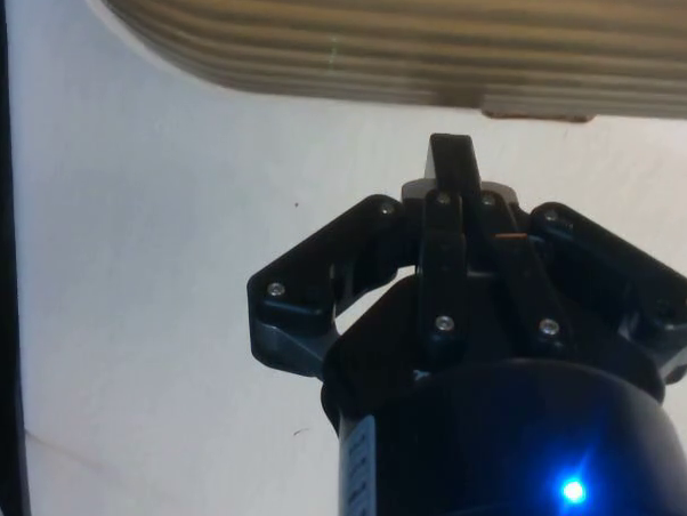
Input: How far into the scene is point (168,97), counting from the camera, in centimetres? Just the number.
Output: 43
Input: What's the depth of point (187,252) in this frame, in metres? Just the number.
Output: 0.48
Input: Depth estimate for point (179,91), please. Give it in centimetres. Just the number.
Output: 42
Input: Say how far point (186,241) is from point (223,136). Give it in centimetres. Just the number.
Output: 8
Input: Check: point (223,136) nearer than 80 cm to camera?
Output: yes
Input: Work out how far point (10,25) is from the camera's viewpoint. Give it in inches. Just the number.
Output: 16
